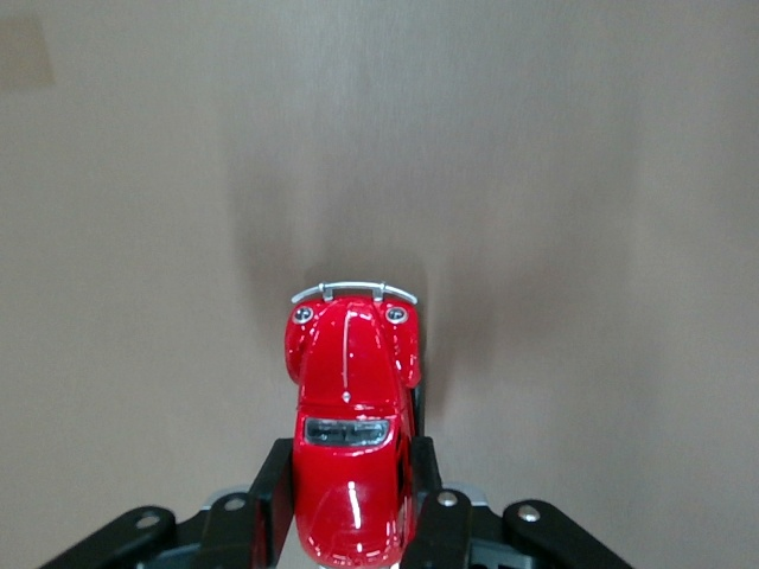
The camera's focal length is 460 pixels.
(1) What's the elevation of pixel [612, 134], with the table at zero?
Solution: 0.0 cm
